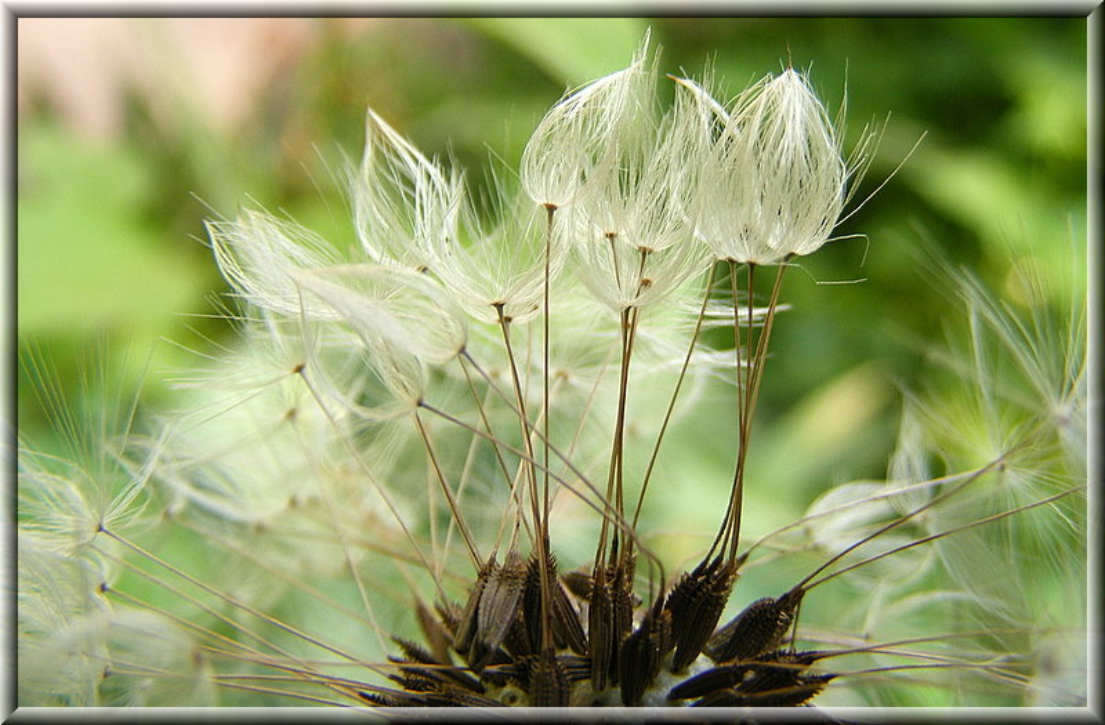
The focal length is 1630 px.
**Question:** What's the distance from my viewpoint to the surface at [286, 499], in m?
**Answer:** roughly 0.068 metres

**Question:** What's the camera's distance to the cluster of dark seeds at [604, 644], in m?
**Answer:** roughly 0.051 metres

**Question:** What's the z-distance of the white seed plume at [768, 173] from the camera, in m?
**Answer:** roughly 0.051 metres

